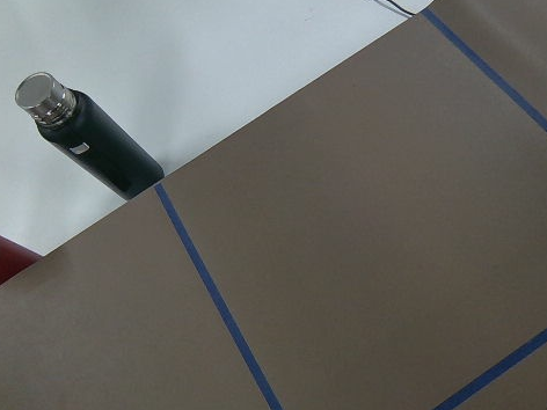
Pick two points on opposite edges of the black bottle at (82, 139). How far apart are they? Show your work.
Physical size ≈ 6.7 cm
Opposite edges: (67, 155), (105, 115)
Size in pixels = √((105 - 67)² + (155 - 115)²) = 55 px
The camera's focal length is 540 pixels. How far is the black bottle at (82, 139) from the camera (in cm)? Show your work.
Distance from the camera = focal length · physical size / size in pixels = 540 · 6.7 / 55 = 65.8 cm
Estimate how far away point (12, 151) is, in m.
0.87
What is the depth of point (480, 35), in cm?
65.4
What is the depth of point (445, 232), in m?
0.56
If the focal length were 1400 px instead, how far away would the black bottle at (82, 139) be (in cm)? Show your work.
Distance from the camera = focal length · physical size / size in pixels = 1400 · 6.7 / 55 = 170.5 cm
